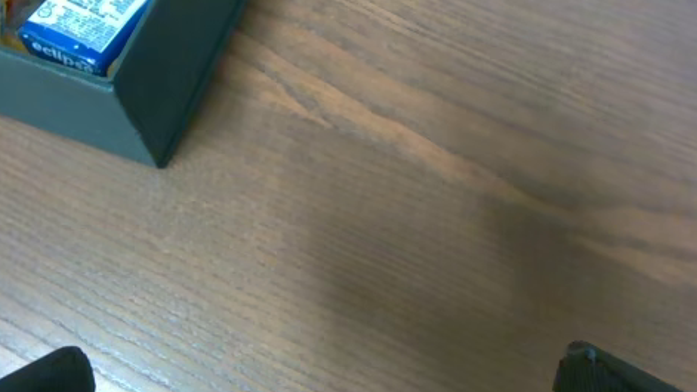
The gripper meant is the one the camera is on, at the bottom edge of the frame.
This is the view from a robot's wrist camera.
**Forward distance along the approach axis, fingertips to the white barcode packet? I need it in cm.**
13.2 cm

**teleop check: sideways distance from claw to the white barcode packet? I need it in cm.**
9.9 cm left

